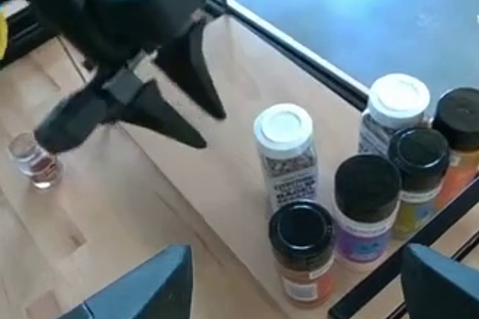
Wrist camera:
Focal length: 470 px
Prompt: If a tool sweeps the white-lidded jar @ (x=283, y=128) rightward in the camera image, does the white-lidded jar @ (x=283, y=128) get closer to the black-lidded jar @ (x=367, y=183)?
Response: Yes

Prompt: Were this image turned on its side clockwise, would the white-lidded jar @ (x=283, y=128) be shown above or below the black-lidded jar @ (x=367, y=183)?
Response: Above

